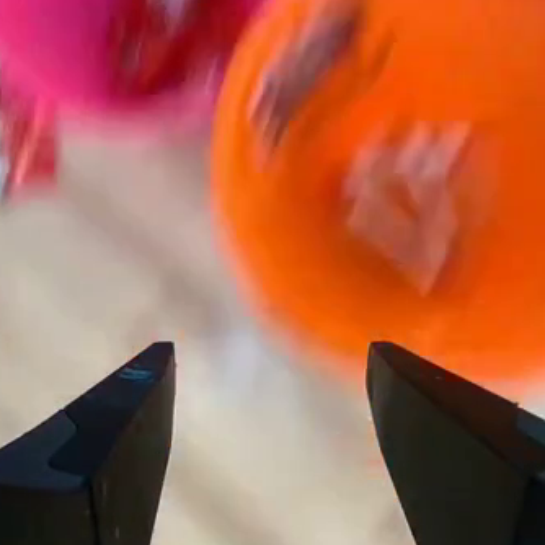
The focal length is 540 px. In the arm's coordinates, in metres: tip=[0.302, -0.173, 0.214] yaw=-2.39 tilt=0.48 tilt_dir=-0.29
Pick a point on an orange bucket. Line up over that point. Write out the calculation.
Orange bucket: at (477, 150)
Going straight down, the gripper lands at: (326, 346)
Error right in the image ≈ 0.071 m
Error up in the image ≈ 0.098 m
Image right, in the arm's axes = (cos(yaw), sin(yaw)) = (cos(-2.39), sin(-2.39)) = (-0.731, -0.683)
Image up, in the arm's axes = (-sin(yaw), cos(yaw)) = (0.683, -0.731)
Move = error right · image right + error up · image up = 0.071 · (-0.731, -0.683) + 0.098 · (0.683, -0.731) = (0.015, -0.120) m
Goal = tip + move = (0.302, -0.173) + (0.015, -0.120) = (0.317, -0.293) m
Length of the move = √(0.015² + (-0.120)²) = 0.121 m
Lined up before the move (within 0.02 m)? 0.121 ≥ 0.02, so no
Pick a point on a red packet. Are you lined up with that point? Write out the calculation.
Red packet: at (10, 131)
Going straight down, the gripper lands at: (326, 346)
Error right in the image ≈ -0.222 m
Error up in the image ≈ 0.135 m
Image right, in the arm's axes = (cos(yaw), sin(yaw)) = (cos(-2.39), sin(-2.39)) = (-0.731, -0.683)
Image up, in the arm's axes = (-sin(yaw), cos(yaw)) = (0.683, -0.731)
Move = error right · image right + error up · image up = -0.222 · (-0.731, -0.683) + 0.135 · (0.683, -0.731) = (0.254, 0.053) m
Goal = tip + move = (0.302, -0.173) + (0.254, 0.053) = (0.556, -0.120) m
Length of the move = √(0.254² + 0.053²) = 0.259 m
Lined up (within 0.02 m)? 0.259 ≥ 0.02, so no
